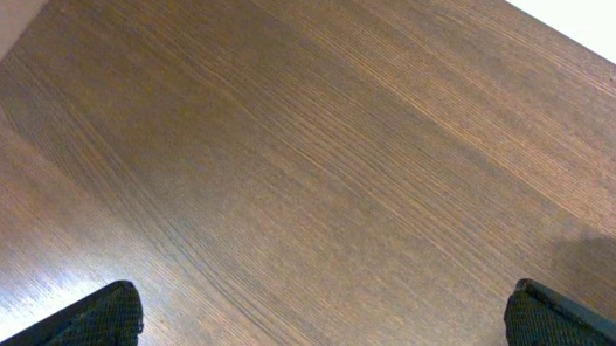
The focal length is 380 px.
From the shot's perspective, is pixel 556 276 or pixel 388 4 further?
pixel 388 4

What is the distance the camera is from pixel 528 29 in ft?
1.210

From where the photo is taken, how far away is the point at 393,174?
1.233 ft

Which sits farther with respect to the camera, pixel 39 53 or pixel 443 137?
pixel 39 53

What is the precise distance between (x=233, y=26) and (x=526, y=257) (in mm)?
386

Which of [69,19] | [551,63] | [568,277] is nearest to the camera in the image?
[568,277]

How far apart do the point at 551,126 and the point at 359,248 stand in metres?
0.223

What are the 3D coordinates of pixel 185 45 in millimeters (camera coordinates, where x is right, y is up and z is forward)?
(-137, 144, 431)

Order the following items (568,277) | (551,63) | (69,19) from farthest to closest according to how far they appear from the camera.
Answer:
(69,19) > (551,63) > (568,277)

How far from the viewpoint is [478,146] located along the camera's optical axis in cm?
36.5

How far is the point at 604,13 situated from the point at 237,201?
38.7 centimetres

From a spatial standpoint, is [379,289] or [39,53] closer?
[379,289]

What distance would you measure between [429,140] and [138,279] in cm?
33.2

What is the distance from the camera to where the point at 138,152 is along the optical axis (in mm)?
425

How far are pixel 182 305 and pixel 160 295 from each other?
0.087 feet

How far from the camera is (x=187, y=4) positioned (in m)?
0.437

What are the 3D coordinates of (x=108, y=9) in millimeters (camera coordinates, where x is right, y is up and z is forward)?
(-234, 192, 453)

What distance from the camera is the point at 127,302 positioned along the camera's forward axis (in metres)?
0.093

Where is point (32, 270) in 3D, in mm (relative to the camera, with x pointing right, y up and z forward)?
(-297, -105, 428)

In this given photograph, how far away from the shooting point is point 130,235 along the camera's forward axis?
1.360 feet

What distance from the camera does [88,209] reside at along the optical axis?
0.426 m

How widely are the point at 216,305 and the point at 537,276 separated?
0.312 meters

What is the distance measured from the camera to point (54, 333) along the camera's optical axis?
0.230ft
